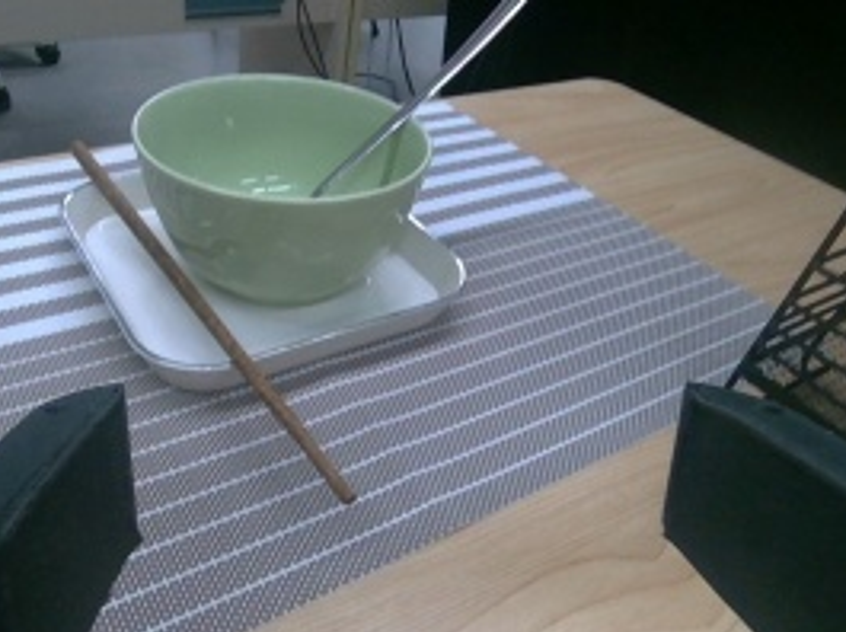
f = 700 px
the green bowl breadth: 10 cm
